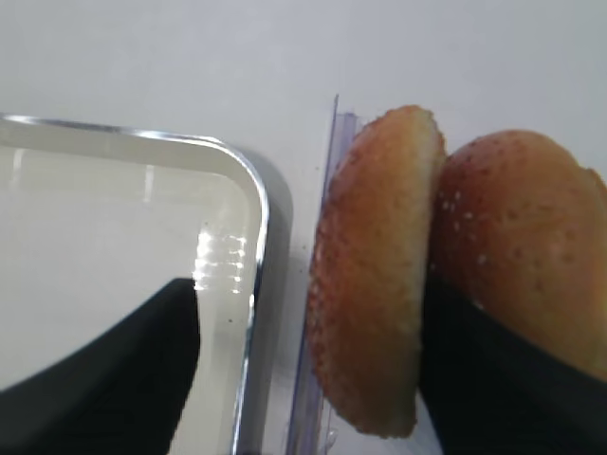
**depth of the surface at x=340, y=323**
104 mm

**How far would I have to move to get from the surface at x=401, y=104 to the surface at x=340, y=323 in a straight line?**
129 mm

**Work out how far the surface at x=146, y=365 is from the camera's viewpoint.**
87 mm

